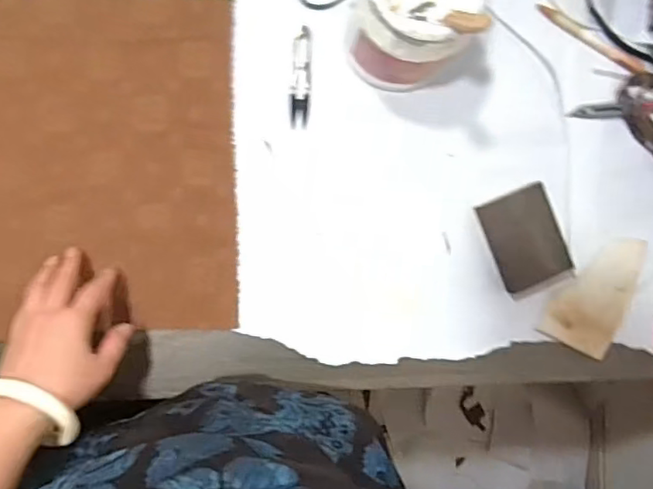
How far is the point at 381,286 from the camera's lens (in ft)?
2.122

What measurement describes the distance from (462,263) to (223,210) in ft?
0.867

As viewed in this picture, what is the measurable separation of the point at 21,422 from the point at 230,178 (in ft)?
0.994

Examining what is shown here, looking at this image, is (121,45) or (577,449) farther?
(577,449)

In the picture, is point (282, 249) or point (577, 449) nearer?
point (282, 249)

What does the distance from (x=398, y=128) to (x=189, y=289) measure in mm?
281

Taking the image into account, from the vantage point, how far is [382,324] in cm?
64.6

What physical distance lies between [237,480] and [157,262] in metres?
0.343

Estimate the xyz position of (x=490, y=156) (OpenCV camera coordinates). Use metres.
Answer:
(0.179, -0.097, 0.655)

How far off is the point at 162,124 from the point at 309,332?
0.268 m

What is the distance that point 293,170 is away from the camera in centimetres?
63.6

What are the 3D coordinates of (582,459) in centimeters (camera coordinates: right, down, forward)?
(63.6, 53.3, 148.1)

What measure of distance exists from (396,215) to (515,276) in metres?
0.144

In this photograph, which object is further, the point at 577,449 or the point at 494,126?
the point at 577,449

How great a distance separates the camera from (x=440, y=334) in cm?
65.0

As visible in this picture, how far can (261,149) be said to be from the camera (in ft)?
2.075

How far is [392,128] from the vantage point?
643 mm

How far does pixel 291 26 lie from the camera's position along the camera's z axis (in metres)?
0.635

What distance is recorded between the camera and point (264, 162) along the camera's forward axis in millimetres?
633

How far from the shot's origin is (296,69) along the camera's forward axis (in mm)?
637

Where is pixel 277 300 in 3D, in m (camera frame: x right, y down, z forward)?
(-0.052, 0.059, 0.638)
